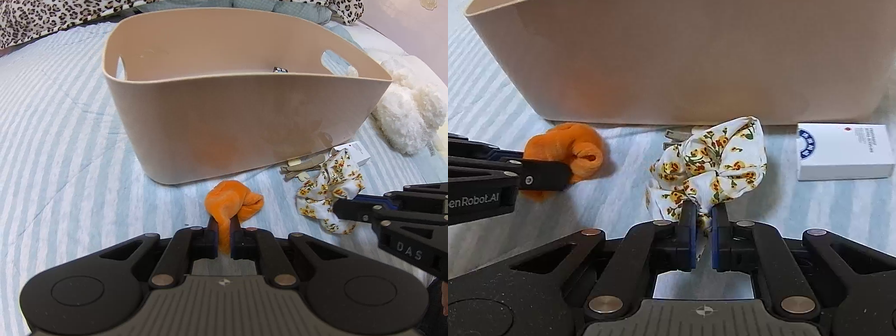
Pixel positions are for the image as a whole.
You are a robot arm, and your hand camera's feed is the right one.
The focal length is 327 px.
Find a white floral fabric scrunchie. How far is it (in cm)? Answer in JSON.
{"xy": [713, 166], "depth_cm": 14.4}
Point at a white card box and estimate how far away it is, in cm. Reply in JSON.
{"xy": [843, 151], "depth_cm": 18.2}
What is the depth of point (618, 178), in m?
0.21
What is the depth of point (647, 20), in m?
0.15
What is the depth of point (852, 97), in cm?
17.9
